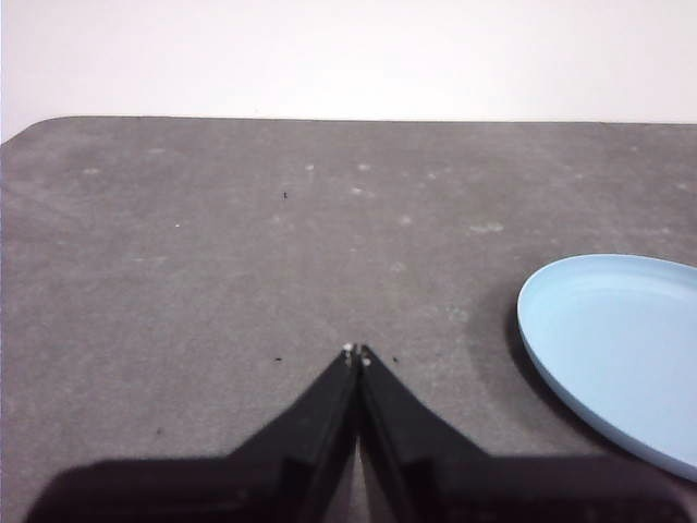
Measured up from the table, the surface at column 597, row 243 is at 0 mm.
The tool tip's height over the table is 122 mm.
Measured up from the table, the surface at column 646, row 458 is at 15 mm.
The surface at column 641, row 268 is 21 mm above the table.
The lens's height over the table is 215 mm.
